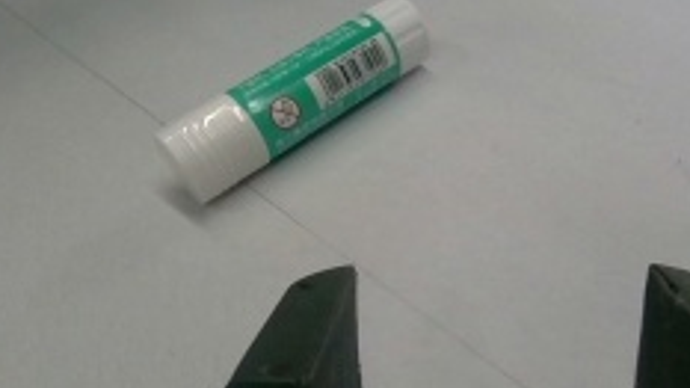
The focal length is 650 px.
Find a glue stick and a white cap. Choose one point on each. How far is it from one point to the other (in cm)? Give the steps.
Glue stick: at (247, 125), depth ≈ 19.5 cm
White cap: at (211, 143), depth ≈ 19.2 cm
Difference in the image plane ≈ 1.1 cm
Depth difference = 19.5 - 19.2 = 0.3 cm
Straight-line distance = √(difference in the image plane² + depth difference²) = √(1.1² + 0.3²) = 1.1 cm
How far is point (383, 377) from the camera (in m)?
0.160
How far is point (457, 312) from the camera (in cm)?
16.8
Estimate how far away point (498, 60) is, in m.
0.232
